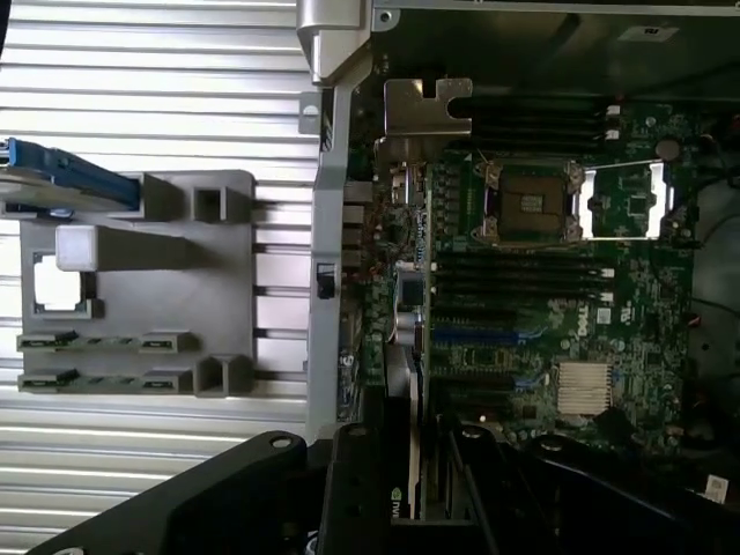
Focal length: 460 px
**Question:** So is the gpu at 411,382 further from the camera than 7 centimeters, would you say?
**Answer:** yes

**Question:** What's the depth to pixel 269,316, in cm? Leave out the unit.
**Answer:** 42.2

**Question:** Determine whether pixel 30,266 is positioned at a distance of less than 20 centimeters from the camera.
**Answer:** no

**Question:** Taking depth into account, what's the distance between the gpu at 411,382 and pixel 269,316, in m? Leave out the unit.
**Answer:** 0.299

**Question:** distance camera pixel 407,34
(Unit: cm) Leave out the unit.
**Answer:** 27.9

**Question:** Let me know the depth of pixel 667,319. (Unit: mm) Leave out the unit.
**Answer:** 389

